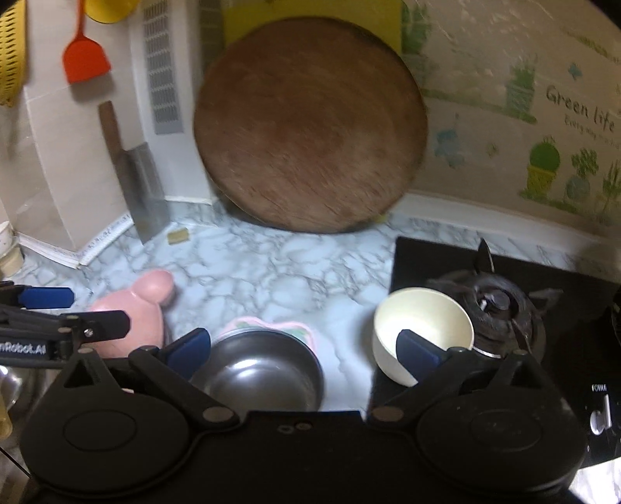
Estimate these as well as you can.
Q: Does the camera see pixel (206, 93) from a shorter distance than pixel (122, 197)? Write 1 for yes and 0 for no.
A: 1
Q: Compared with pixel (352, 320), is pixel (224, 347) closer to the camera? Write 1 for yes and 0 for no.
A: 1
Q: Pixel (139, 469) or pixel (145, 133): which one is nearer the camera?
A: pixel (139, 469)
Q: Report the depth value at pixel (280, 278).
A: 43.9 cm
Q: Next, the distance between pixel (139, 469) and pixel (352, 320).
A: 34.8 cm
